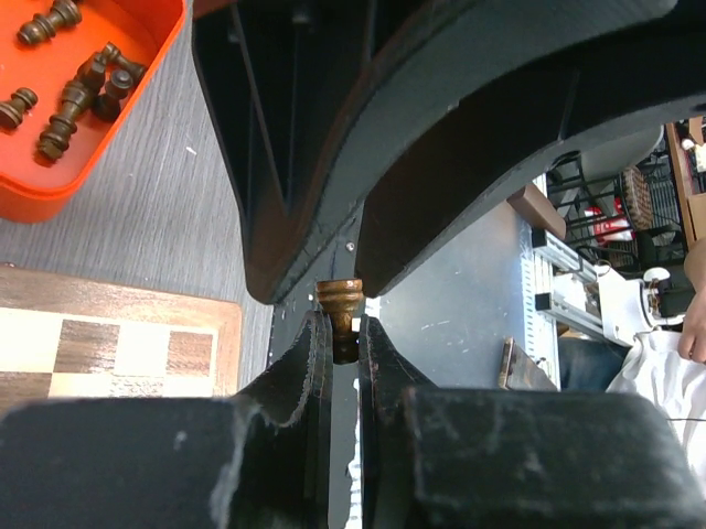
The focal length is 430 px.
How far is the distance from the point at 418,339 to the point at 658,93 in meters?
0.428

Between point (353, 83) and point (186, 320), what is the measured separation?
0.825 ft

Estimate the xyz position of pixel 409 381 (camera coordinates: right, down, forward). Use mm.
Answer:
(11, 22, 84)

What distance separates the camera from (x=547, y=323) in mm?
764

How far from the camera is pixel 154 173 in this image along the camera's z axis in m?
0.321

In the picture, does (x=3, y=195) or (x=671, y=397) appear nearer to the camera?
(x=3, y=195)

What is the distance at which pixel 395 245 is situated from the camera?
149 mm

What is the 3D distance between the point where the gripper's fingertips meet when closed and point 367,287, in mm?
19

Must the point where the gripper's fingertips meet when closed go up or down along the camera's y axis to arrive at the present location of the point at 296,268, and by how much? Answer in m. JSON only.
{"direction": "up", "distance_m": 0.018}

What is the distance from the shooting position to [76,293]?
0.822 feet

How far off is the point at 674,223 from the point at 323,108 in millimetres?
3212

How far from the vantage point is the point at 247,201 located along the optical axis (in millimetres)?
126

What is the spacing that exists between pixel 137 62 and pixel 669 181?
126.36 inches

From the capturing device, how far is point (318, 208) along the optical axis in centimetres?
9.4

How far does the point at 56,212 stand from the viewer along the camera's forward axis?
0.260 m

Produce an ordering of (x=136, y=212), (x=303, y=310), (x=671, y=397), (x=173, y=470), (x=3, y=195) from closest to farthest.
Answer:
1. (x=173, y=470)
2. (x=3, y=195)
3. (x=136, y=212)
4. (x=303, y=310)
5. (x=671, y=397)

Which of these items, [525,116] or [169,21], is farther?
[169,21]

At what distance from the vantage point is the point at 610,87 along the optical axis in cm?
9.5

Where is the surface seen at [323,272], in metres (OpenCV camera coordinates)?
(-0.029, 0.006, 0.419)

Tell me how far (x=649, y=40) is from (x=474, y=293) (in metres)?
0.532

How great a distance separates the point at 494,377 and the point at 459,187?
1.763 feet

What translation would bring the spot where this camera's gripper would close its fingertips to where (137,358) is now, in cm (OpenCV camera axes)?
(-13.1, 3.9, 11.8)

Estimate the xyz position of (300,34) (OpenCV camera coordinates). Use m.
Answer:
(-0.012, -0.051, 0.094)

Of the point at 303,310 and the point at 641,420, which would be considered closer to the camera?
the point at 641,420

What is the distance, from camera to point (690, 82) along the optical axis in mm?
86

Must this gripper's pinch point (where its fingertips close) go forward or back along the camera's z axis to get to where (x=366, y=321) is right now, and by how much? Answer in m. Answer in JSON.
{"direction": "back", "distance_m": 0.021}

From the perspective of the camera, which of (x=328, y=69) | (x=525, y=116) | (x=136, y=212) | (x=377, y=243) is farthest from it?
(x=136, y=212)
